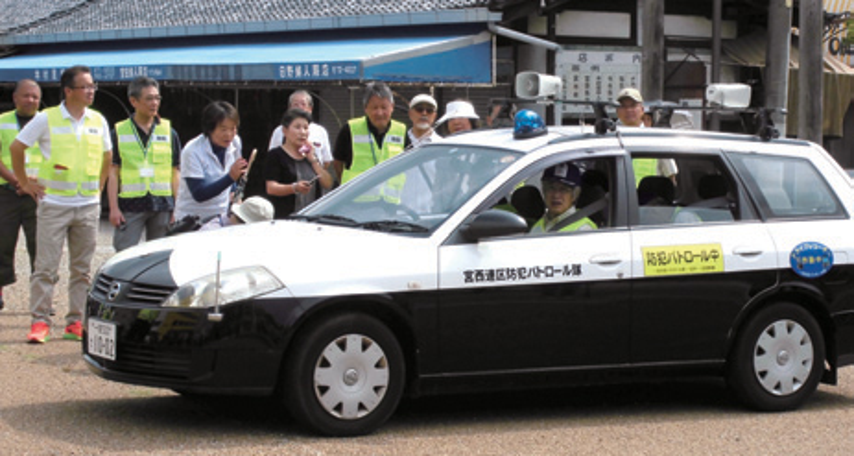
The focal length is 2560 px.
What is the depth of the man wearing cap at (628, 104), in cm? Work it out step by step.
Opposite edges: (630, 87), (630, 126)
Real size: about 29.5 cm
Size in pixels = 126 - 87 = 39 px
Distance from the camera = focal length * real size / size in pixels = 2560 * 29.5 / 39 = 1936.4 cm
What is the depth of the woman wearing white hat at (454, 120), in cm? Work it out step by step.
Opposite edges: (435, 122), (479, 122)
Real size: about 32.4 cm
Size in pixels = 479 - 435 = 44 px
Distance from the camera = focal length * real size / size in pixels = 2560 * 32.4 / 44 = 1885.1 cm
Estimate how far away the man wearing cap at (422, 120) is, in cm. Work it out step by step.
Opposite edges: (420, 93), (425, 143)
Real size: about 35.7 cm
Size in pixels = sqrt((425 - 420)^2 + (143 - 93)^2) = 50 px
Distance from the camera = focal length * real size / size in pixels = 2560 * 35.7 / 50 = 1827.8 cm
